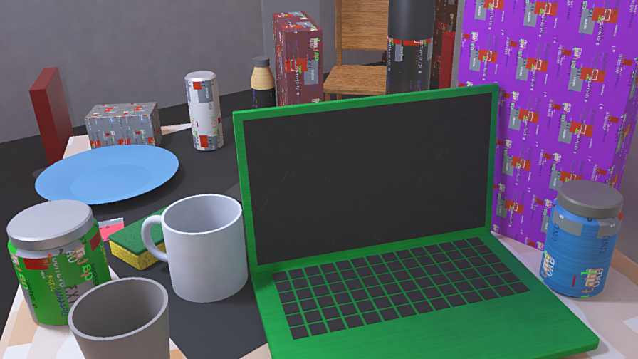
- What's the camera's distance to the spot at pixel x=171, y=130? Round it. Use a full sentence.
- The camera is separated from the spot at pixel x=171, y=130 by 42 in.
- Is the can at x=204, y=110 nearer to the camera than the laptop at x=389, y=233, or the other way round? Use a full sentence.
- Looking at the laptop at x=389, y=233 and the can at x=204, y=110, the camera sits closer to the laptop.
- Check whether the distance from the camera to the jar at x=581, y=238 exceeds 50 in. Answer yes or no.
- no
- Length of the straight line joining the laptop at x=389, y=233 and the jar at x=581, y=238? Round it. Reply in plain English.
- Straight-line distance, the laptop at x=389, y=233 to the jar at x=581, y=238: 8 in.
